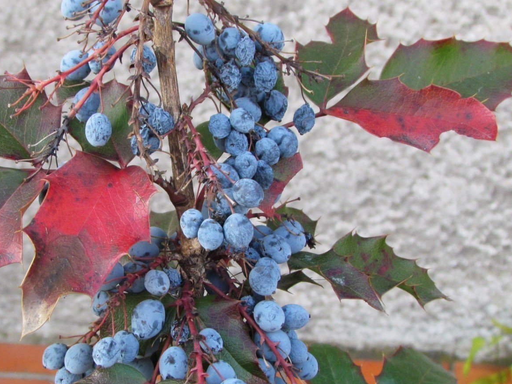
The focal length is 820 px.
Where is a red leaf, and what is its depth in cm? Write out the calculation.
Location: (82, 232)
Endpoints: (22, 330), (126, 166)
Size in the image = √((126 - 22)² + (330 - 166)²) = 194 px
Real size ≈ 5.4 cm
Depth = focal length · real size / size in the image = 820 · 5.4 / 194 = 22.8 cm
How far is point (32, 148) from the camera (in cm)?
25.3
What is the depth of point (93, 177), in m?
0.233
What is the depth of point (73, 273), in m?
0.225
